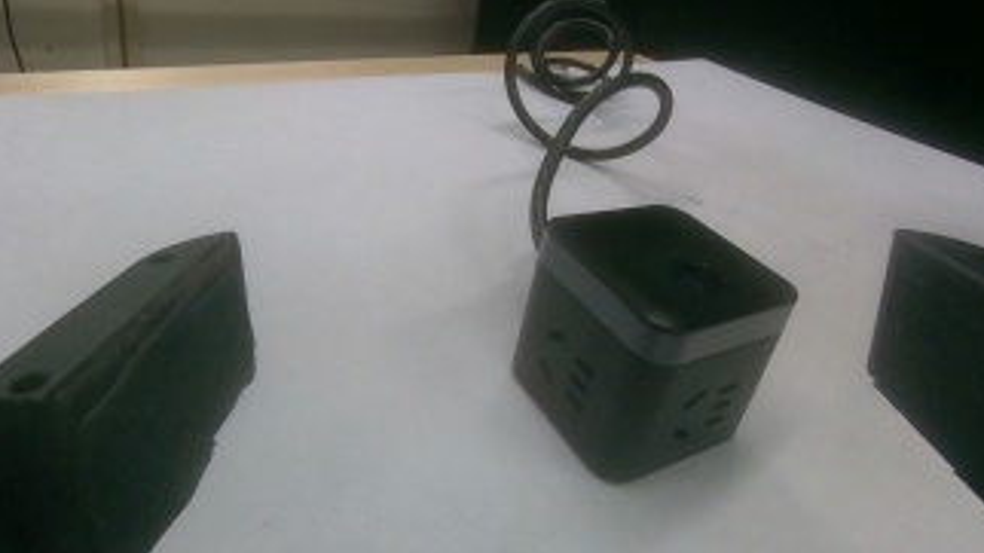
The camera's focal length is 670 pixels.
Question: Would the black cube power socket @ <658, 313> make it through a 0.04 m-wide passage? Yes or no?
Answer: no

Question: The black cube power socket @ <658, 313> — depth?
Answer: 16.8 cm

